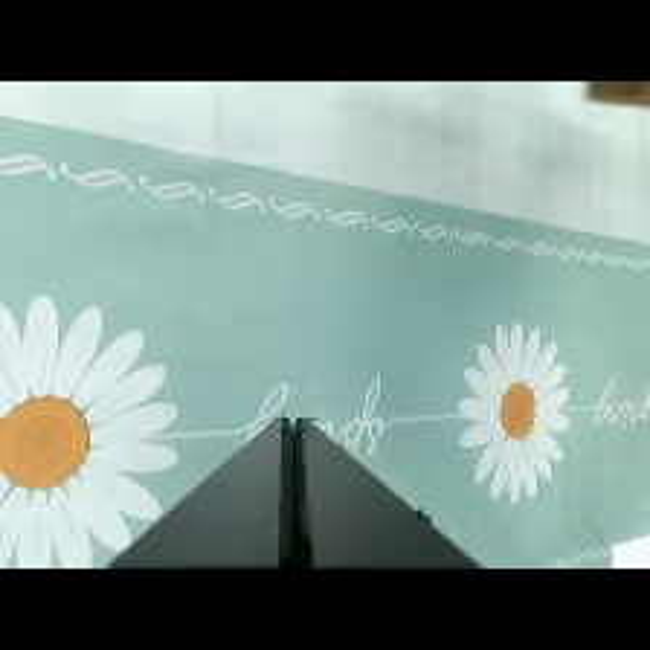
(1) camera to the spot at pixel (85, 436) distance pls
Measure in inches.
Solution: The spot at pixel (85, 436) sits about 11.4 in away.
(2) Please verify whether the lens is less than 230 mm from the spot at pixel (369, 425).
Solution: nope
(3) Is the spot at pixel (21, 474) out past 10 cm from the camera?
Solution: yep
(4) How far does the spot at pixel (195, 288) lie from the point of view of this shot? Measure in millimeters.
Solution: Its depth is about 322 mm.
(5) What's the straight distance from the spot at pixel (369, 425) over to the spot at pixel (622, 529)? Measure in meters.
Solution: About 0.275 m, straight-line.
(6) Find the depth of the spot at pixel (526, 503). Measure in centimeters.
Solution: Estimated at 46.5 cm.
